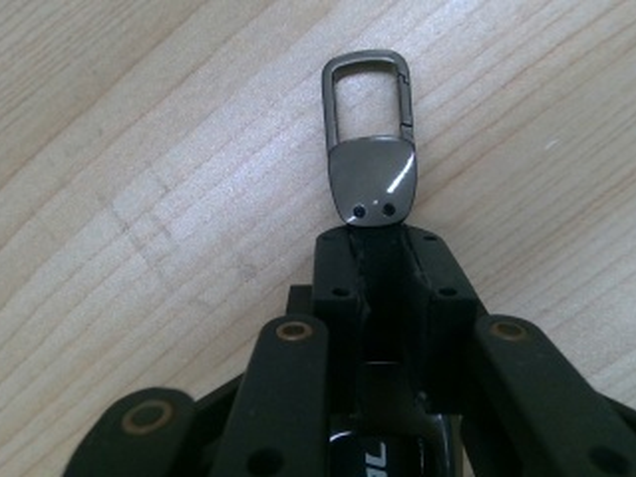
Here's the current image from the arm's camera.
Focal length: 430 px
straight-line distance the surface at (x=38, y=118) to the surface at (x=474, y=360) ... 124 mm
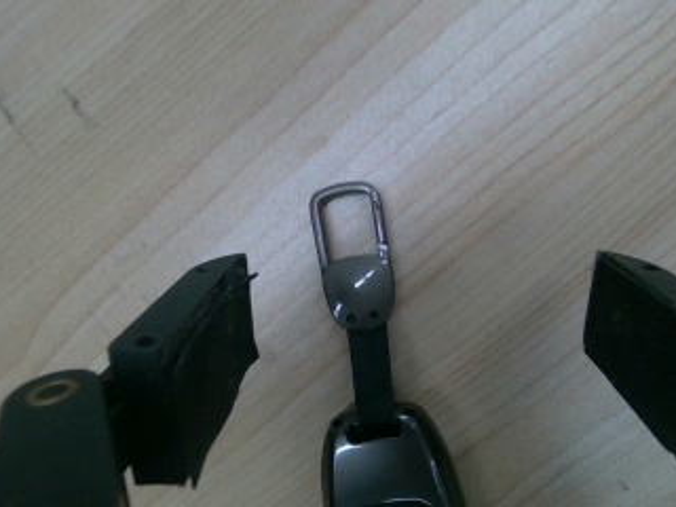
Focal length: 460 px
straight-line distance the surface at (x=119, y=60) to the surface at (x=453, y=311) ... 131 mm
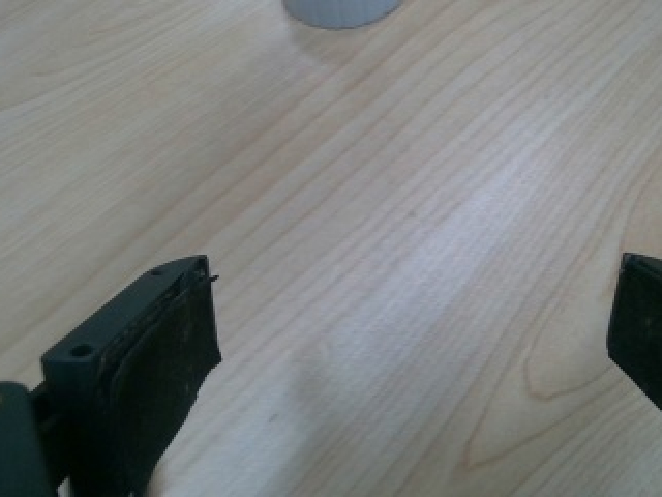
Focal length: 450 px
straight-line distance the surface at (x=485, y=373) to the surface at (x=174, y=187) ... 129 mm
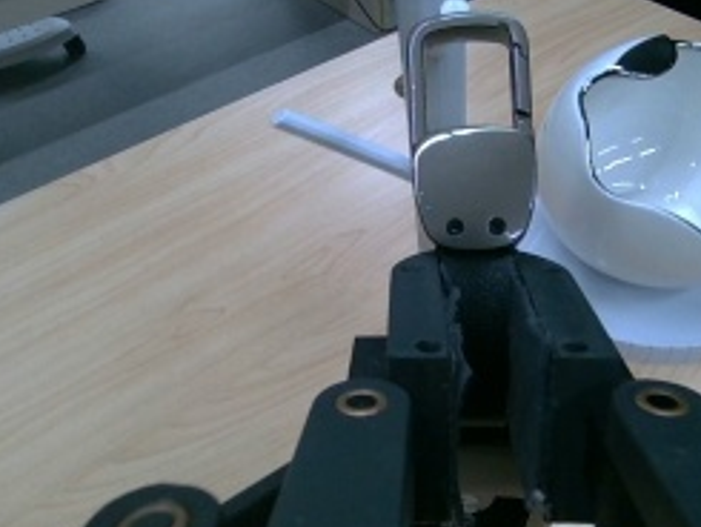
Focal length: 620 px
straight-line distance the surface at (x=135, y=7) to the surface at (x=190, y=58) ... 410 mm
